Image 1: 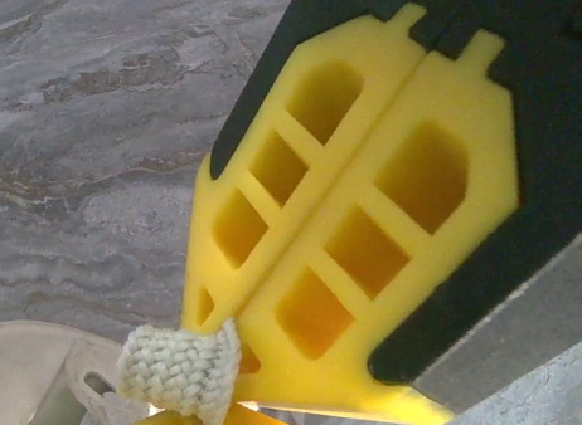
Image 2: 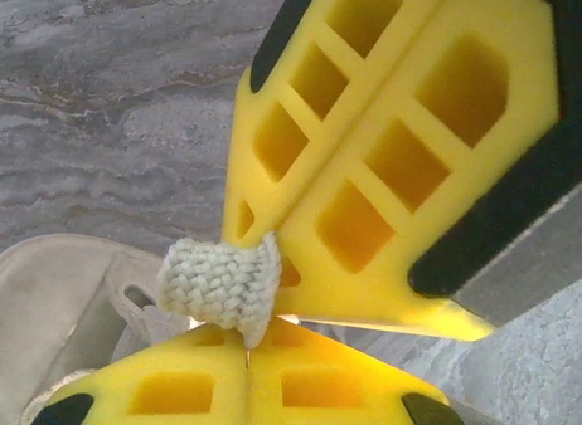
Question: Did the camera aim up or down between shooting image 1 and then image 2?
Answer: Down

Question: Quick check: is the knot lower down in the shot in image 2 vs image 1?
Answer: No

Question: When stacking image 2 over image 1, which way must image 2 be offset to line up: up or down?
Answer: Down

